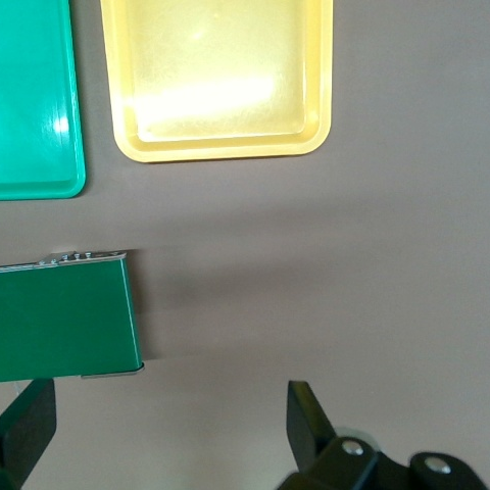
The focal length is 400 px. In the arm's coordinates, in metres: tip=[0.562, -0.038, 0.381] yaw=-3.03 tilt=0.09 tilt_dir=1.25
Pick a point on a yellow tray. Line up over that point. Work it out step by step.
Yellow tray: at (221, 143)
Where the gripper would land: (201, 235)
Offset right in the picture ≈ 0.027 m
Offset up in the picture ≈ 0.120 m
Picture right, in the arm's axes = (cos(yaw), sin(yaw)) = (cos(-3.03), sin(-3.03)) = (-0.994, -0.111)
Picture up, in the arm's axes = (-sin(yaw), cos(yaw)) = (0.111, -0.994)
Move = offset right · picture right + offset up · picture up = 0.027 · (-0.994, -0.111) + 0.120 · (0.111, -0.994) = (-0.014, -0.122) m
New position = tip + move = (0.562, -0.038) + (-0.014, -0.122) = (0.548, -0.160) m
Distance to move = √((-0.014)² + (-0.122)²) = 0.123 m
Lined up before moving (within 0.02 m)? 0.123 ≥ 0.02, so no
